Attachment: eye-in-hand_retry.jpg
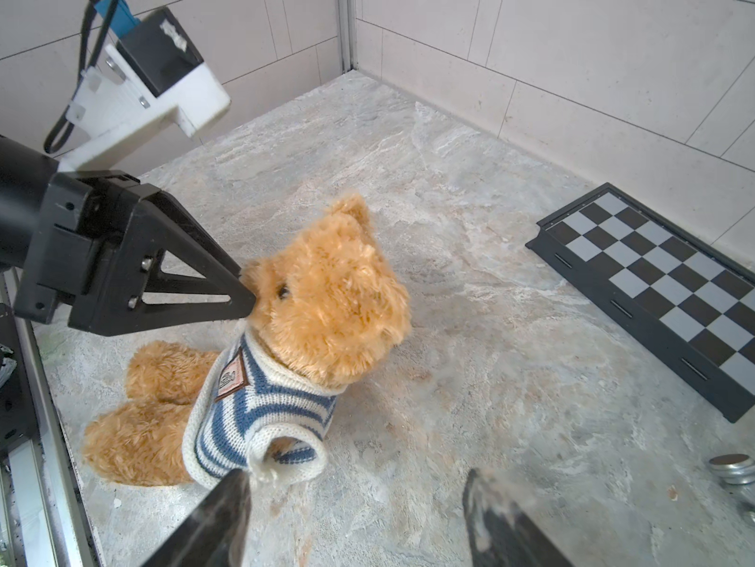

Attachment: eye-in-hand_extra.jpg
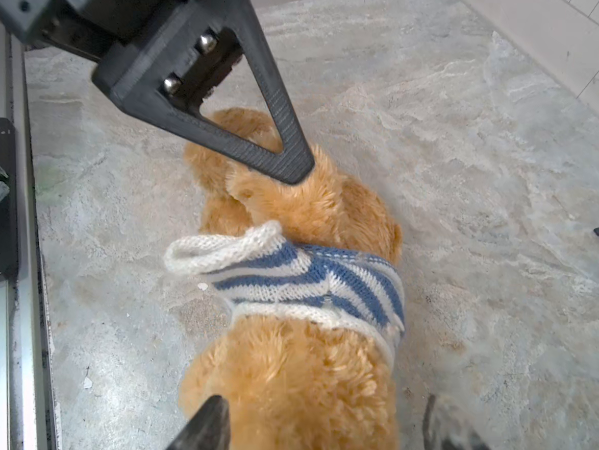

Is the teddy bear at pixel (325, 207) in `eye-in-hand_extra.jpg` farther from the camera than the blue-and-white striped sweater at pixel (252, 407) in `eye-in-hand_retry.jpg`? no
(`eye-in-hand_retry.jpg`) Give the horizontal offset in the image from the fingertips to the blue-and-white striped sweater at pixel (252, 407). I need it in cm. 5.8 to the left
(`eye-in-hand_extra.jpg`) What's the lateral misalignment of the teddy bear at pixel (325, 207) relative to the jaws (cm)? 0.4 to the right
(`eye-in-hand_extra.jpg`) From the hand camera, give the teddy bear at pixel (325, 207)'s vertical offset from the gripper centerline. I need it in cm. 2.0 up
